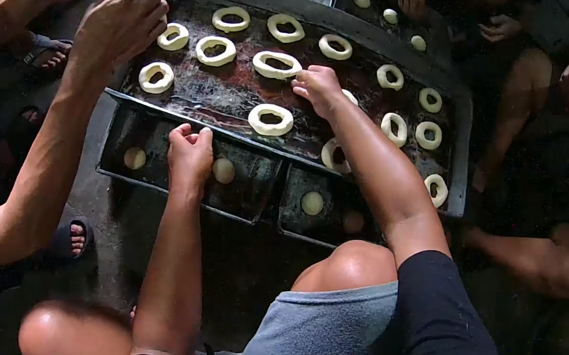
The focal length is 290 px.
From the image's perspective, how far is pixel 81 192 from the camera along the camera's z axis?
0.613m

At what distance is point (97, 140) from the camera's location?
611mm

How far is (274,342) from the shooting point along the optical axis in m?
0.359

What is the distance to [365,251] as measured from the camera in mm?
328

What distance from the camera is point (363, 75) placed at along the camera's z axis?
66.6cm

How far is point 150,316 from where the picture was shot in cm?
30.5

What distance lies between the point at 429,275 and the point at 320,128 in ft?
1.264

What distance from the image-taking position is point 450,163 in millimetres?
651

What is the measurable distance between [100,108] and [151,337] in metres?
0.564

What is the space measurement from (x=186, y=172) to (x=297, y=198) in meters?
0.308

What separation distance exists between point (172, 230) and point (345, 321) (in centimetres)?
23.7

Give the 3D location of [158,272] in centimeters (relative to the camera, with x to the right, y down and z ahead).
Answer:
(-15.6, 11.8, 32.9)

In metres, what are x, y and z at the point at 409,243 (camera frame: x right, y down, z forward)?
(0.151, 0.074, 0.320)

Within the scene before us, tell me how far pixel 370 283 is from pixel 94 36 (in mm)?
383

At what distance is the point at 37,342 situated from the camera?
20.6 cm

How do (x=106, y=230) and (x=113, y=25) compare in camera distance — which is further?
(x=106, y=230)

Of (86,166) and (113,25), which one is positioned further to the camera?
(86,166)

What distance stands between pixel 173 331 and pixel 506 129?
1028 mm

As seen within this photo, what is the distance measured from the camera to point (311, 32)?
0.628 metres

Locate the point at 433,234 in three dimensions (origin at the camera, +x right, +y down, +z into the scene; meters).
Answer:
(0.184, 0.065, 0.321)
